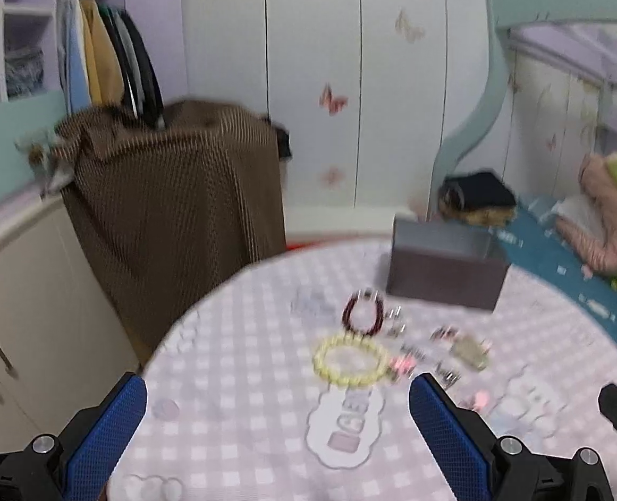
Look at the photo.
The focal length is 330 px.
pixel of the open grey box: (444, 274)
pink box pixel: Not in the image.
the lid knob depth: Lid knob not found.
